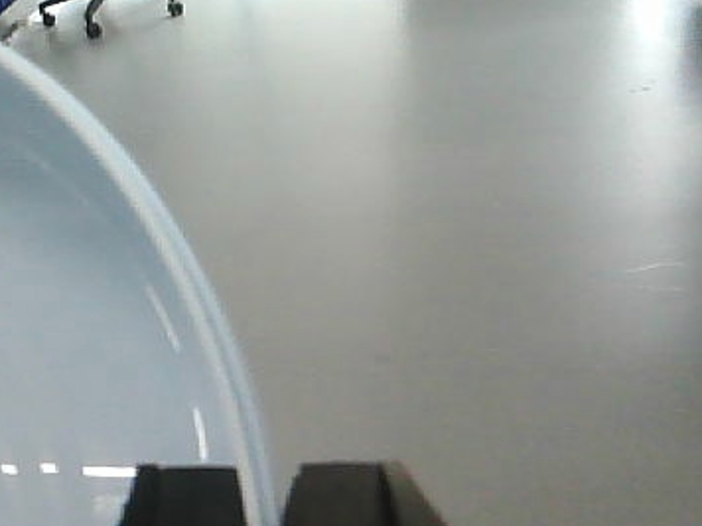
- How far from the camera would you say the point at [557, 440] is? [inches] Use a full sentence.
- The point at [557, 440] has a depth from the camera of 61.8 inches.
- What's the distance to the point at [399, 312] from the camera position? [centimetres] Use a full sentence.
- The depth of the point at [399, 312] is 194.2 centimetres.
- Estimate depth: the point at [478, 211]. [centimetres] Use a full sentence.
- In camera coordinates, the point at [478, 211] has a depth of 226.7 centimetres.
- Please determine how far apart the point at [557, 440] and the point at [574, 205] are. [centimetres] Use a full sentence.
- The Euclidean distance from the point at [557, 440] to the point at [574, 205] measures 80.5 centimetres.
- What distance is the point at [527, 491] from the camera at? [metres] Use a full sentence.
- Relative to the camera, the point at [527, 491] sits at a depth of 1.478 metres.
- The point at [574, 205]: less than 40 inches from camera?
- No
